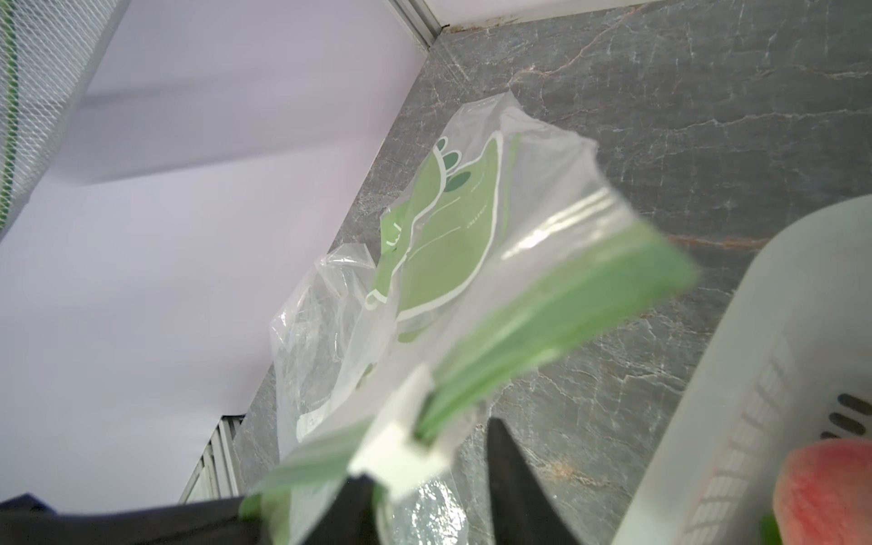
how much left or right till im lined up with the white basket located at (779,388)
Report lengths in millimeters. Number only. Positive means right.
+137
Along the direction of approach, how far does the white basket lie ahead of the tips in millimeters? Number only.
28
